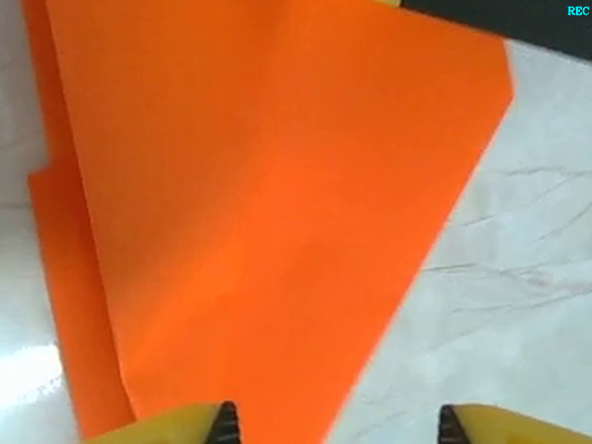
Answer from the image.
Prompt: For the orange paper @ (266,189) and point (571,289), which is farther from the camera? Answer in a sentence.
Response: I'd go with point (571,289).

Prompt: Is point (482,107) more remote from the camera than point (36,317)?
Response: yes

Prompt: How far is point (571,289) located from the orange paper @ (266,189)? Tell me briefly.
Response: Roughly 0.106 metres.

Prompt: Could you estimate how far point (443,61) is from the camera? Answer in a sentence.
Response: It's about 0.165 metres away.

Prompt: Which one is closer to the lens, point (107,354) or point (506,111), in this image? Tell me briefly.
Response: Point (107,354).

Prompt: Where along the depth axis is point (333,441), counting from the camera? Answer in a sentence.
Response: It's about 0.173 metres away.

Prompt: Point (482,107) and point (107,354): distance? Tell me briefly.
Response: Best guess: 0.098 metres.

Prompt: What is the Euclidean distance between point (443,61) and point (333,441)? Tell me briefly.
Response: approx 0.086 metres

